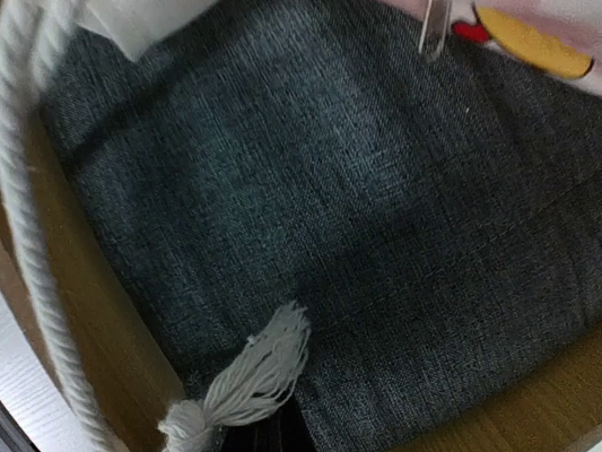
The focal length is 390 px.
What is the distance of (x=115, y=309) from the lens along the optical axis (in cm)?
10.3

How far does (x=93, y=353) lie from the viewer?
88 mm

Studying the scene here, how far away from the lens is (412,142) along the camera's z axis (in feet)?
0.334

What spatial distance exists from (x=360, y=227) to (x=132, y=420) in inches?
3.25

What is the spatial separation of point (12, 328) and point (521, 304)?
257 millimetres

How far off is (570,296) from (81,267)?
0.151m

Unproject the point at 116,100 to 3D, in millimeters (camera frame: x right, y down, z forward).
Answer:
(-54, -37, 101)

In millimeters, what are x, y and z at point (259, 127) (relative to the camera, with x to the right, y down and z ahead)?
(-11, -27, 102)

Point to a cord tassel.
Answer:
[254,373]

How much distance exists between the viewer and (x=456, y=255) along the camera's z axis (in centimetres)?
10.7

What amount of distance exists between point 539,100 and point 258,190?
9.0 centimetres

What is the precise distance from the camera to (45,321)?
0.071 m

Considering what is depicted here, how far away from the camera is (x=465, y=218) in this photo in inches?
4.15

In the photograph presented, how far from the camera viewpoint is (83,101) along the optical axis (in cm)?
10.0

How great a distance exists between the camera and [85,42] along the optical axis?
0.314 feet
